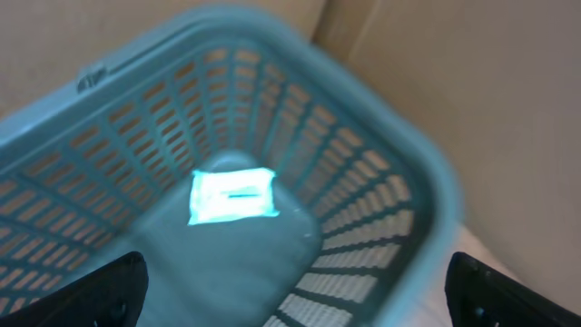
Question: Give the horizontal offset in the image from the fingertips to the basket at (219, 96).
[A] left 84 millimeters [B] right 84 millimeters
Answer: A

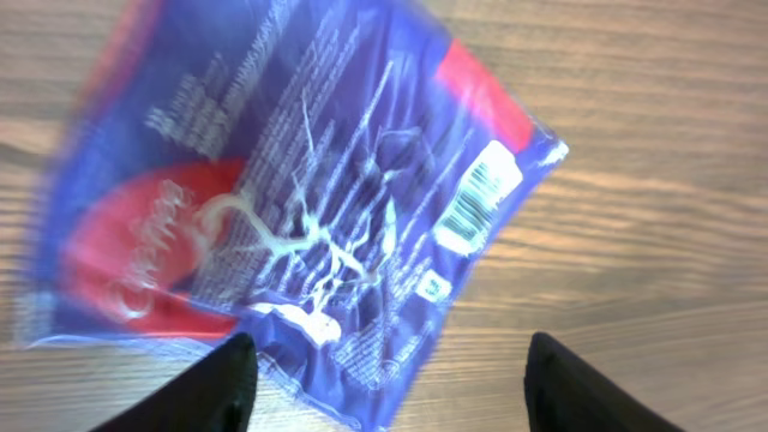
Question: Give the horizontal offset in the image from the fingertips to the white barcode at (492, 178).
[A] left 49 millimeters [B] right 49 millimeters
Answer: B

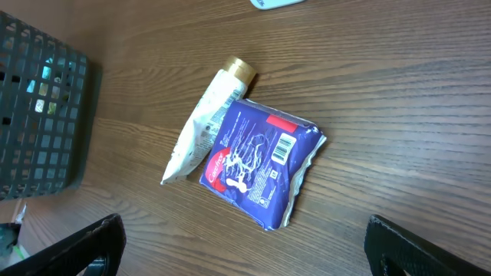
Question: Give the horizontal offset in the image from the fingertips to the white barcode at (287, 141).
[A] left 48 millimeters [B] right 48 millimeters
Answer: B

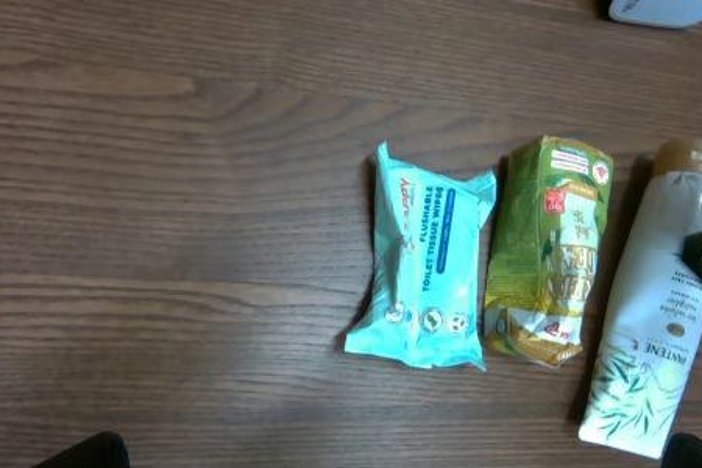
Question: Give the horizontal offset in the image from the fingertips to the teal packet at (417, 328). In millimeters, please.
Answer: right 18 millimeters

